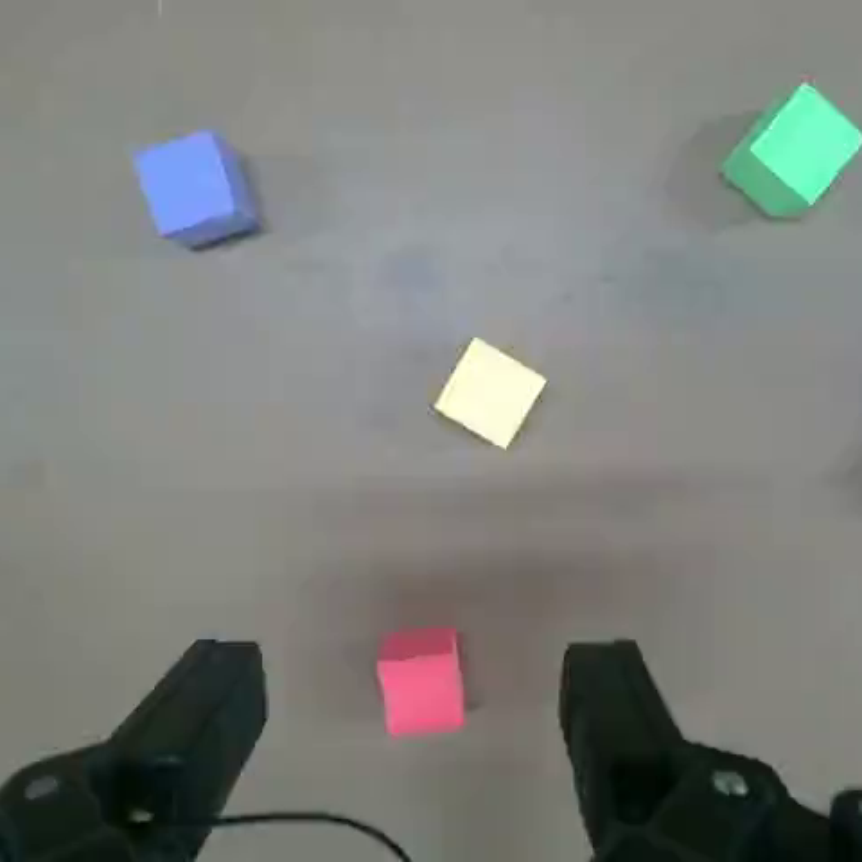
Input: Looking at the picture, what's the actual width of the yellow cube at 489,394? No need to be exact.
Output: Approximately 6 cm.
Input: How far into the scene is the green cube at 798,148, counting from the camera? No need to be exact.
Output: Approximately 50 cm.
